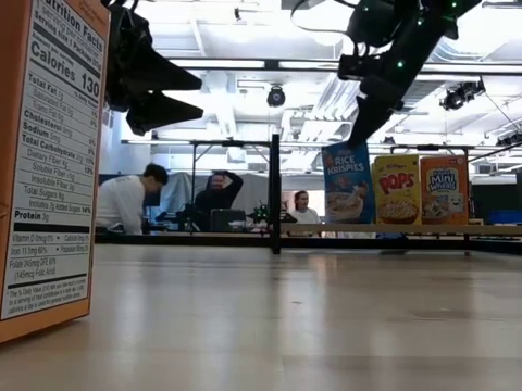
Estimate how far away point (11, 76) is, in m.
0.385
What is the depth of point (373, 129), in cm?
53.1
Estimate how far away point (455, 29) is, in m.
0.484
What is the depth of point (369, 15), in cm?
53.4
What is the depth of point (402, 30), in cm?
51.3
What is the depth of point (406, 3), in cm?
51.6
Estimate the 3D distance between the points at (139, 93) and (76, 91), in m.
0.070
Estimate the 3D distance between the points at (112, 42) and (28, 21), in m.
0.155
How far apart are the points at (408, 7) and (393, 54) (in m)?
0.076
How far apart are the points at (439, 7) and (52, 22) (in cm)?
50.0
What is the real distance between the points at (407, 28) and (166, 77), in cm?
35.8
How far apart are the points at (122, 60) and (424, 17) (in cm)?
41.2
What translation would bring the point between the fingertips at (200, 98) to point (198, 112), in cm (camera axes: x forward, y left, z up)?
2.7, 0.7, -1.0
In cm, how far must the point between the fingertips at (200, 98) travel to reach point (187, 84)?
3.9
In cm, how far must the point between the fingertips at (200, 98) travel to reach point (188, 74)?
3.9
